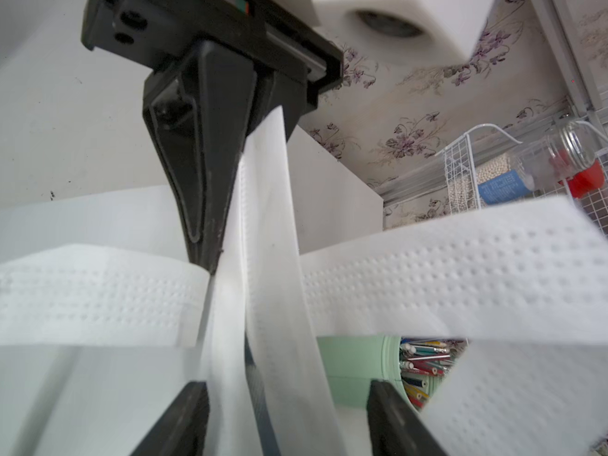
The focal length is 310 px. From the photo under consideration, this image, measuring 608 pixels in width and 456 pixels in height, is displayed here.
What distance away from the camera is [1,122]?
0.282 m

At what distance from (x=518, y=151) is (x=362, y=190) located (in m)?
0.327

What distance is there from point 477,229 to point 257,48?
9.2cm

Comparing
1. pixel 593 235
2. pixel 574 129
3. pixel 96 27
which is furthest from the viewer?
pixel 574 129

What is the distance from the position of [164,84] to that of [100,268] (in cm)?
7.5

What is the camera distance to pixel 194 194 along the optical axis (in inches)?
5.24

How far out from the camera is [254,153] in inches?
4.49

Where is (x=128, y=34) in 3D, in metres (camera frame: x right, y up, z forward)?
(-0.061, 0.062, 0.102)

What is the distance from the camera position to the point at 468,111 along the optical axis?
600 mm

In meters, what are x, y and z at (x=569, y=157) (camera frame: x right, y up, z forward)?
(0.304, 0.077, 0.378)

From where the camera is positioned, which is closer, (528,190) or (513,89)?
(528,190)

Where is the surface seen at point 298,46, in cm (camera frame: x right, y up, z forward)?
(-0.3, 7.3, 13.2)

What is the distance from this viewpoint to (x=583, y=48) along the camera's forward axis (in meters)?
0.486

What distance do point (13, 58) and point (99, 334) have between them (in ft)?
1.254

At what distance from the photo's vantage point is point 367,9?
0.069m

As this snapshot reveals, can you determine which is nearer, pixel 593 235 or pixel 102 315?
pixel 593 235

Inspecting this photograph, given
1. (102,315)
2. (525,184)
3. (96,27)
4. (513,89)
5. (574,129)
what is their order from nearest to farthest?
1. (102,315)
2. (96,27)
3. (574,129)
4. (525,184)
5. (513,89)

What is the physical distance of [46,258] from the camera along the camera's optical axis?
0.258 feet

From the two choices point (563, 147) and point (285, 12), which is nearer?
point (285, 12)

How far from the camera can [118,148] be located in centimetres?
35.4

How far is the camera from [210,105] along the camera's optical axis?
0.343ft

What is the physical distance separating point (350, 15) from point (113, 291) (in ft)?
0.301

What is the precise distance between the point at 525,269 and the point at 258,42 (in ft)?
0.343
